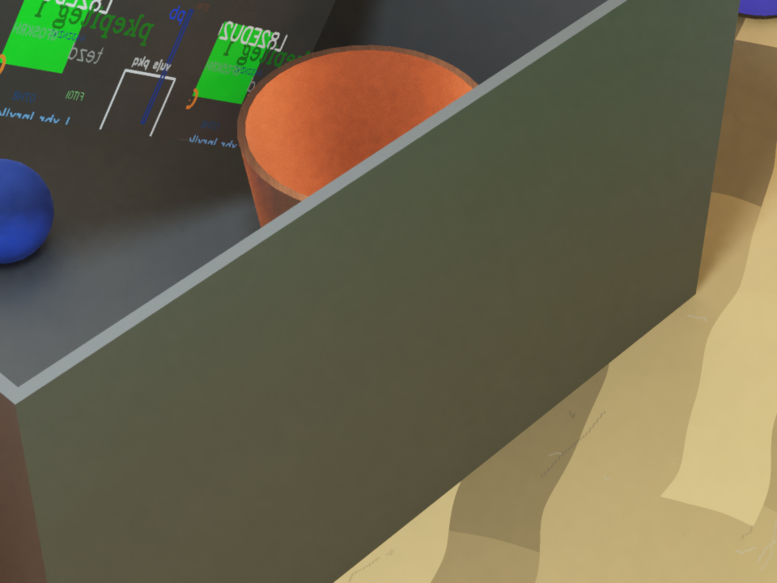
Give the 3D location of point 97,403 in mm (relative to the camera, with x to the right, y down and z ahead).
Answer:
(-76, 29, 536)

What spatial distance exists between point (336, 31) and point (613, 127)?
22.0 centimetres

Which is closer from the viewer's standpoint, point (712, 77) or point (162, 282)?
point (712, 77)

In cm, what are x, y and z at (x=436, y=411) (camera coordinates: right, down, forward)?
(1.6, 3.9, 67.7)

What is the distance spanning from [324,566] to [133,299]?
0.154 meters

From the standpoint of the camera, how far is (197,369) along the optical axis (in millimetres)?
562

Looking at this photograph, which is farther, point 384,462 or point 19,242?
point 19,242

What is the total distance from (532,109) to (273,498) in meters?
0.142

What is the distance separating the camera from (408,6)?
0.814 meters

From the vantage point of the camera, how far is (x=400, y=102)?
750 millimetres

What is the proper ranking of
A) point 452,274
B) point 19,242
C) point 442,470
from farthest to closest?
point 19,242 → point 442,470 → point 452,274

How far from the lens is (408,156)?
58.6 cm

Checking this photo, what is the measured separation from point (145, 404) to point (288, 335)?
0.176 feet

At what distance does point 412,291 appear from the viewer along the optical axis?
24.63 inches

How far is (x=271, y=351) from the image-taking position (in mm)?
585

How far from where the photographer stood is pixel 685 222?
2.440 ft

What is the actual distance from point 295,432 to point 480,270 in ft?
0.270

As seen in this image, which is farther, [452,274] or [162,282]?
[162,282]

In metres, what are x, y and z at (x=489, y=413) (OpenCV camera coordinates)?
(0.035, 0.042, 0.706)

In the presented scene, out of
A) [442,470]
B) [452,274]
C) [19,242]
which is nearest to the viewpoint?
[452,274]

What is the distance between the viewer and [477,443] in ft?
2.330

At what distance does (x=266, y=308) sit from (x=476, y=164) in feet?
0.281

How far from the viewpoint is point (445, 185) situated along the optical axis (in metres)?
0.609
